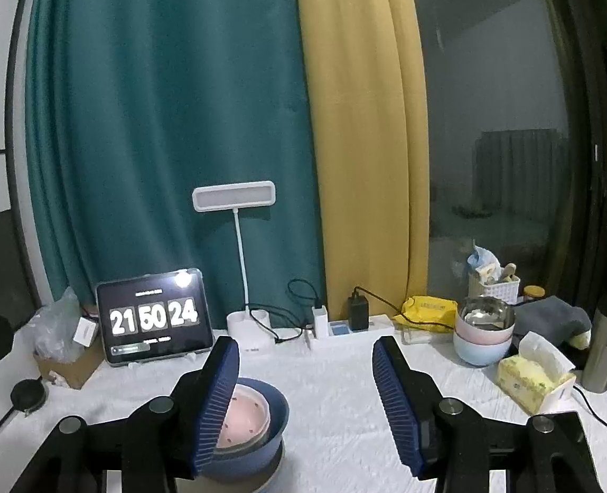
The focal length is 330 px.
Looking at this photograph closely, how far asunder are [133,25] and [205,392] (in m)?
0.776

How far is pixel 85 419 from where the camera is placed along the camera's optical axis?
1.393 feet

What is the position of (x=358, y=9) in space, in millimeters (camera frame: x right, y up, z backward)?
(102, 448, -490)

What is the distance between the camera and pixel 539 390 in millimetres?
356

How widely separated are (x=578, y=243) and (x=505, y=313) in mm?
806

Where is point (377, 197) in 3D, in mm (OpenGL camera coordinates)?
(147, 98, -628)

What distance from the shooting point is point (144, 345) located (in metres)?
0.610

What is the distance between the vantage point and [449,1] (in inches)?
29.63

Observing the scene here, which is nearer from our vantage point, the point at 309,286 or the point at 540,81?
the point at 309,286

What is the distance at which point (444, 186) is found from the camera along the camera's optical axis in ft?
3.063

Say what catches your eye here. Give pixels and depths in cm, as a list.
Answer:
- blue bowl (275, 429): 32.8 cm
- tissue box (537, 379): 37.6 cm
- tablet clock (153, 324): 62.9 cm
- white desk lamp (246, 324): 66.2 cm

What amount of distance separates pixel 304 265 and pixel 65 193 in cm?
61.2

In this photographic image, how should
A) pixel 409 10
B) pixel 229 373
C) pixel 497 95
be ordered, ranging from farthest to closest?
pixel 497 95, pixel 409 10, pixel 229 373

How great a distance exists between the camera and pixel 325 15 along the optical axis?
51.1 centimetres

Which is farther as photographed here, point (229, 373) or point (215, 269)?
point (215, 269)

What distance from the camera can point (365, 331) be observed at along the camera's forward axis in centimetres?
67.0

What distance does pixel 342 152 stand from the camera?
0.605 metres

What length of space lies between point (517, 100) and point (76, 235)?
1.455 m
